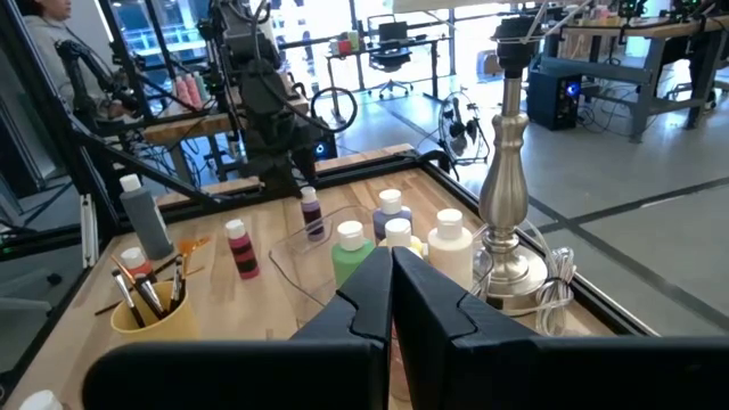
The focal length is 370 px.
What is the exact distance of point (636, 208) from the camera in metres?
2.083

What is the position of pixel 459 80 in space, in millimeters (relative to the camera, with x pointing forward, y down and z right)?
(4612, -1546, 1214)

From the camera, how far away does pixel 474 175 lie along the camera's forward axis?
2.527 metres

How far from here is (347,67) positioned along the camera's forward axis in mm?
4456

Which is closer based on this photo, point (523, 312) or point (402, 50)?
point (523, 312)

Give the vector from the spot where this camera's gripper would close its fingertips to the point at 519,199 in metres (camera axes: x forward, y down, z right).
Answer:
(0.341, -0.024, 0.181)

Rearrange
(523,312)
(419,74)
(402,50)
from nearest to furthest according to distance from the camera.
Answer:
(523,312) < (402,50) < (419,74)

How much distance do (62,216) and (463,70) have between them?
434.8 centimetres

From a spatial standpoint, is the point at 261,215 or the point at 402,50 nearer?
the point at 261,215

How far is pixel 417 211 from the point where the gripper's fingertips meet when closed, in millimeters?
640

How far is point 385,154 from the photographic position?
994 mm

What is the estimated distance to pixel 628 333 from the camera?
1.329 feet

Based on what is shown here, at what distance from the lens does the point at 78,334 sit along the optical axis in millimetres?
542

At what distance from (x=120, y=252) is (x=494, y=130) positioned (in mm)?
727

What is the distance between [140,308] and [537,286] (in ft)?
1.582

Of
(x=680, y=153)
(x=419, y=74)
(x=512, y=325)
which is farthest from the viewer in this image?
(x=419, y=74)

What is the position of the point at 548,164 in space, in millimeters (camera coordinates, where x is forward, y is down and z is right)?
(2728, -295, 1375)

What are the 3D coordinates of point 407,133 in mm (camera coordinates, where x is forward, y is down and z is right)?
(3349, -636, 406)

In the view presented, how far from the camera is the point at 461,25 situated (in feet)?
14.596

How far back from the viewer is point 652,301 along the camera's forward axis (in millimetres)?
1497

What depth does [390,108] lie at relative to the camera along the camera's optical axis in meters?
4.214

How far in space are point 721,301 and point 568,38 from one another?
8.781 feet

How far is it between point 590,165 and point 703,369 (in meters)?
3.049

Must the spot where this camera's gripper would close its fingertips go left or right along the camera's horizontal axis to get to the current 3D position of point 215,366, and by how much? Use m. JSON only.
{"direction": "left", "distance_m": 0.024}

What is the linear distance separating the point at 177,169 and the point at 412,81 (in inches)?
140.08

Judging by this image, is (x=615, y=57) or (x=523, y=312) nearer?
(x=523, y=312)

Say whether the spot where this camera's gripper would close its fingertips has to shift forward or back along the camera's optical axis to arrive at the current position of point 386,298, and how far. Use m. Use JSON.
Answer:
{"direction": "back", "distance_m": 0.036}
